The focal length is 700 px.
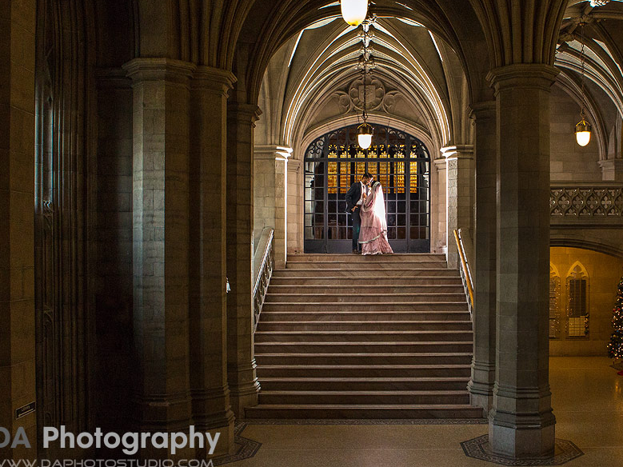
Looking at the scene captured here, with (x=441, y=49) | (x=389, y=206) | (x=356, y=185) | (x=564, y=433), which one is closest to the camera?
(x=564, y=433)

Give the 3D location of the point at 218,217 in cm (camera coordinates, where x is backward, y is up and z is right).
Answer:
(-922, 21, -121)

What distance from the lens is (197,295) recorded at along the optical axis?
9.10m

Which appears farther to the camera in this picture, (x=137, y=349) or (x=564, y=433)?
(x=564, y=433)

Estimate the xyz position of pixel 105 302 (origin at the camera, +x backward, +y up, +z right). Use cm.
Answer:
(-908, -87, -261)

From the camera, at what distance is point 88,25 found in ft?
29.2

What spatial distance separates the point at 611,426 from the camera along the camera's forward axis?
10.8 m

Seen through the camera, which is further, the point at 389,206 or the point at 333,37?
the point at 389,206

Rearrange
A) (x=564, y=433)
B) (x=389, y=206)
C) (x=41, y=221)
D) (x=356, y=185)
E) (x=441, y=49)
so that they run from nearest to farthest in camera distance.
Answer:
(x=41, y=221), (x=564, y=433), (x=441, y=49), (x=356, y=185), (x=389, y=206)

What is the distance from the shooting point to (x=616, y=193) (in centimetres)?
1638

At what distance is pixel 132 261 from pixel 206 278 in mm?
958

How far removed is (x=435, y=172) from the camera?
77.7ft

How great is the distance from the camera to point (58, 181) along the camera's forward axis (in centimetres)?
870

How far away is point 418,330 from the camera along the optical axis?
14.7 meters

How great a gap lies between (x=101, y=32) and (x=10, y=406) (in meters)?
6.12

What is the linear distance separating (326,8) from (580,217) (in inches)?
307

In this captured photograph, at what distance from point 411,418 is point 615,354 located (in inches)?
255

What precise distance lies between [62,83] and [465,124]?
12.1m

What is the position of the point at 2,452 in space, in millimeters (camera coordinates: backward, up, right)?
(-3916, -1171, -1653)

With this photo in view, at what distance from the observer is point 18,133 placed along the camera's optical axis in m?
4.17

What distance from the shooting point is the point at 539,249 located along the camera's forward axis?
29.7 ft

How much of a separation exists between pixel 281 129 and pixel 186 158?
1002 cm
